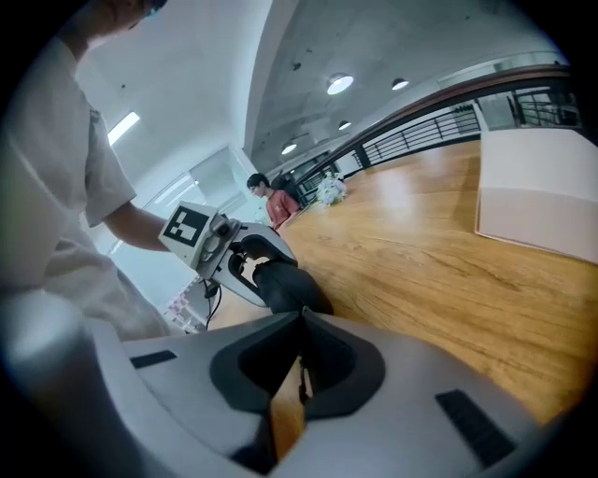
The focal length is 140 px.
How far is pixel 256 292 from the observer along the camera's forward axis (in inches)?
7.06

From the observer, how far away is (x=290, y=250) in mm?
213

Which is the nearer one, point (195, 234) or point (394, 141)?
point (195, 234)

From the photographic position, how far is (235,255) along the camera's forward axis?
0.203 metres

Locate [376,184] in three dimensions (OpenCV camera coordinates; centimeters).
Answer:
(24.9, -19.5, 42.1)

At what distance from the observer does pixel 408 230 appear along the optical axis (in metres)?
0.177

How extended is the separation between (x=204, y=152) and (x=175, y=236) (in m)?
2.834

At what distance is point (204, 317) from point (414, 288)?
221.3 cm

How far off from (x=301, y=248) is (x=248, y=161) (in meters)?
2.639

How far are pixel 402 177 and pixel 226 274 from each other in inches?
19.21

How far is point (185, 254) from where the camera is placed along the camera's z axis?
0.154m

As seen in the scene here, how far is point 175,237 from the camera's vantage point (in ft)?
0.502

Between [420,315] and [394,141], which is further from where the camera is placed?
[394,141]

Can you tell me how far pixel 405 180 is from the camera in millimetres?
315

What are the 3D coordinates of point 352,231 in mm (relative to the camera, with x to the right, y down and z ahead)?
(101, -21, 269)

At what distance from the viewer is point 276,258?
219 mm

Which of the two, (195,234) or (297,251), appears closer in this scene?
(195,234)

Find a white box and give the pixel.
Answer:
(541, 187)
